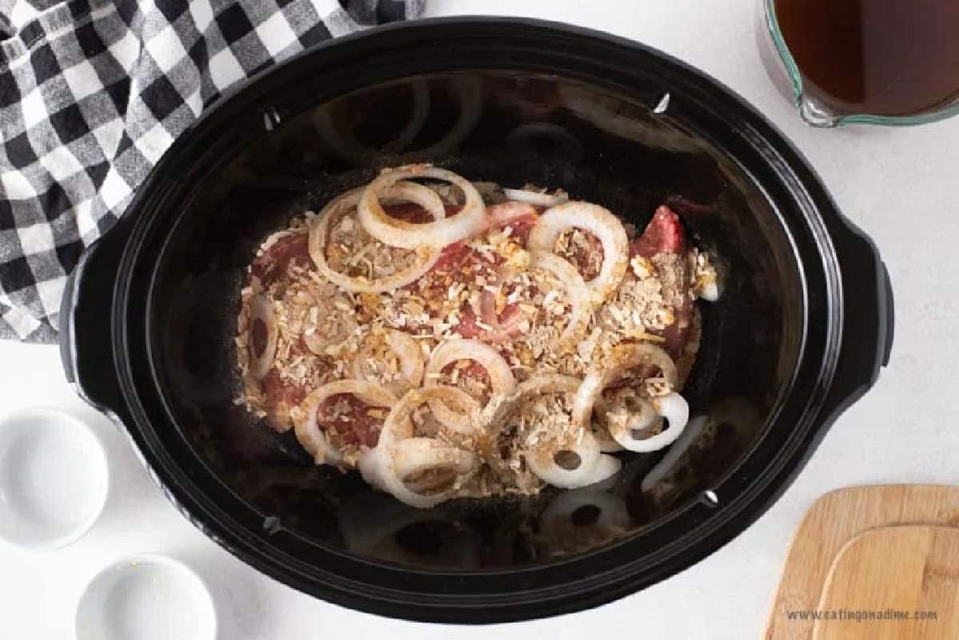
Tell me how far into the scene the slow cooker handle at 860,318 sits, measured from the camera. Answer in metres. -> Roughly 0.672 m.
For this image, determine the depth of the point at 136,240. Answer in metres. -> That's 0.671 m.
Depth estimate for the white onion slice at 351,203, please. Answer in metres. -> Depth: 0.760 m.
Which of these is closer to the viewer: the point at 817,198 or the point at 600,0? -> The point at 817,198, I think.
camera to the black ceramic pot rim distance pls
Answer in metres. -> Looks like 0.680 m.
